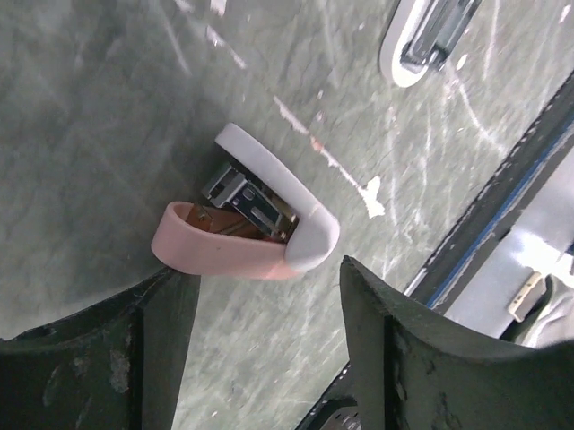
Prompt: whats the distance gripper tips -> the pink-and-white mini stapler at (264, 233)
(Unit: mm) Leave out the unit.
Response: 19

